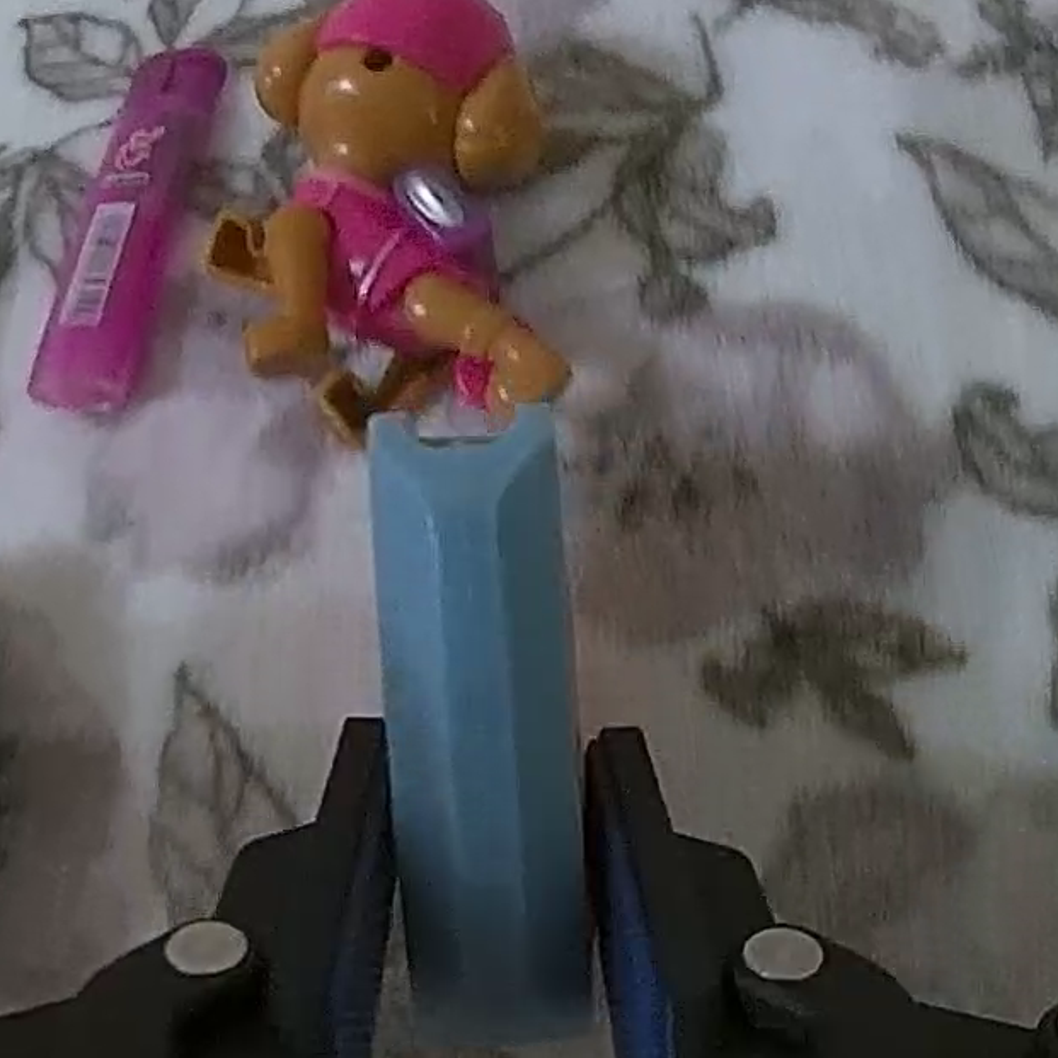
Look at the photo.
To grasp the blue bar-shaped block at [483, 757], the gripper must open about 2 cm.
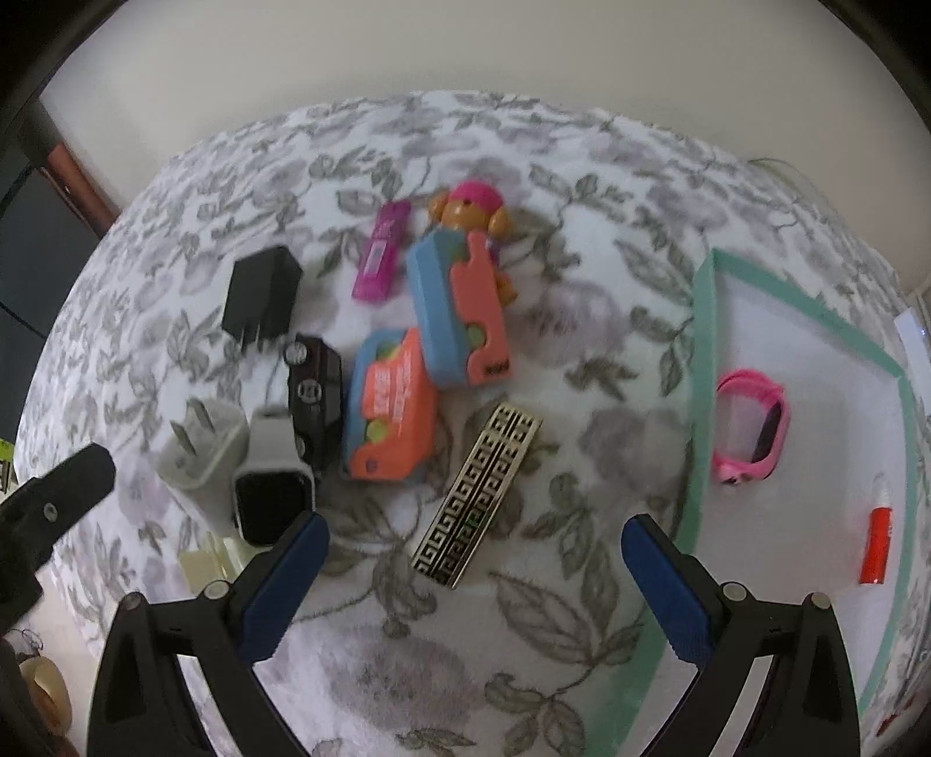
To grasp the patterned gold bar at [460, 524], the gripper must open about 2 cm.
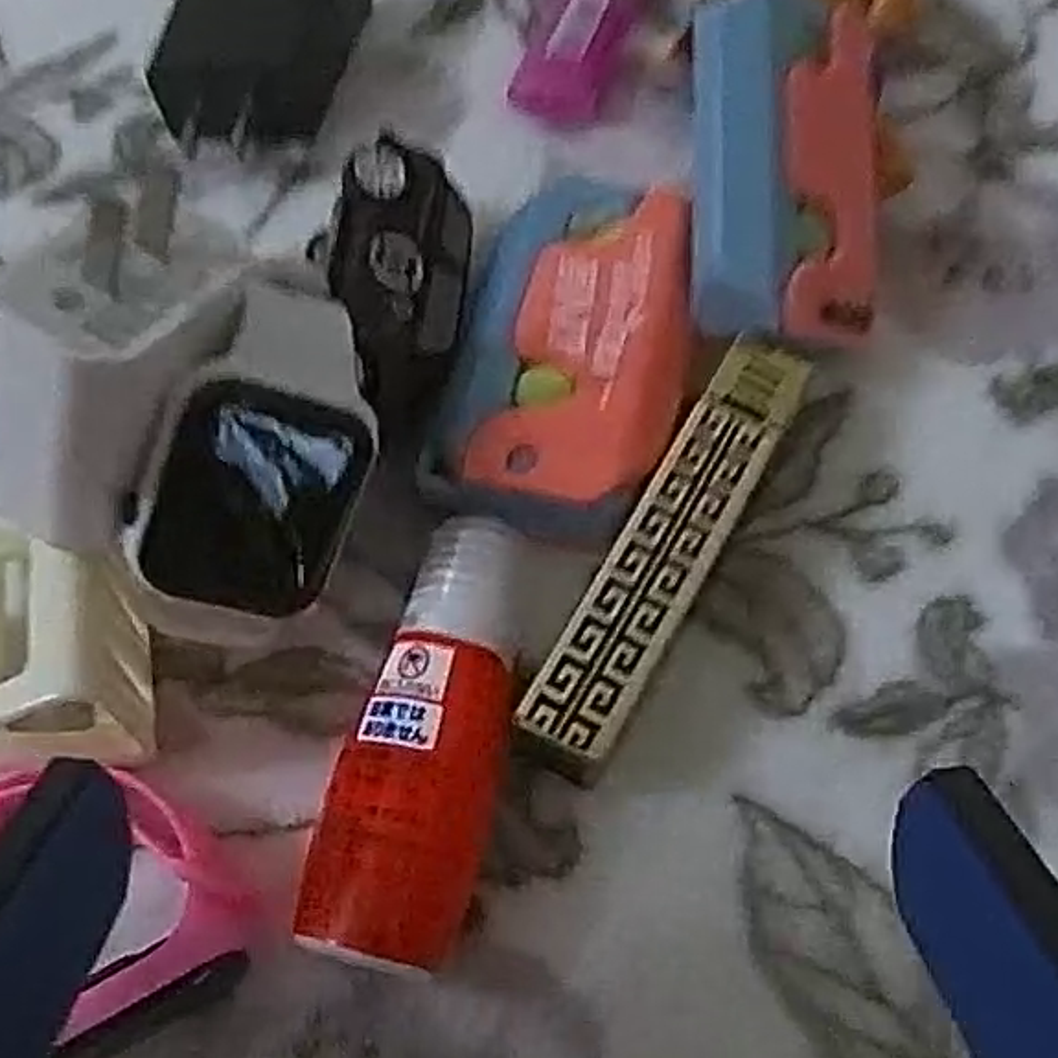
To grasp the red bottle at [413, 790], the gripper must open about 2 cm.
